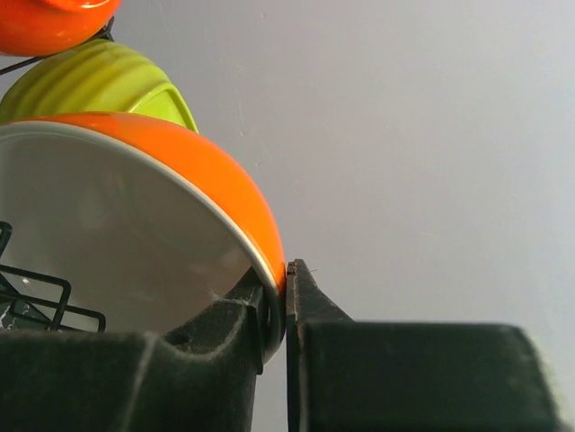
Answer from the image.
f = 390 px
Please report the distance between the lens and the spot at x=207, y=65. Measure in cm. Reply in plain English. In camera coordinates, the spot at x=207, y=65 has a depth of 44.1 centimetres.
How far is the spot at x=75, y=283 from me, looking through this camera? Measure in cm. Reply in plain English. From the viewpoint of this photo, the spot at x=75, y=283 is 17.4 centimetres away.
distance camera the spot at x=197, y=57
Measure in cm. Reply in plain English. The z-distance from the camera to the spot at x=197, y=57 is 43.7 centimetres.
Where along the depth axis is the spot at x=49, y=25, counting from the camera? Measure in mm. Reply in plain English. The distance between the lens and the spot at x=49, y=25 is 147 millimetres.
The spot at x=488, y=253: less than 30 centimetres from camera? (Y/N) N
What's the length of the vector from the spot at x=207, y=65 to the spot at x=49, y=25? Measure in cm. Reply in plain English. Straight-line distance, the spot at x=207, y=65 to the spot at x=49, y=25: 31.0 centimetres.
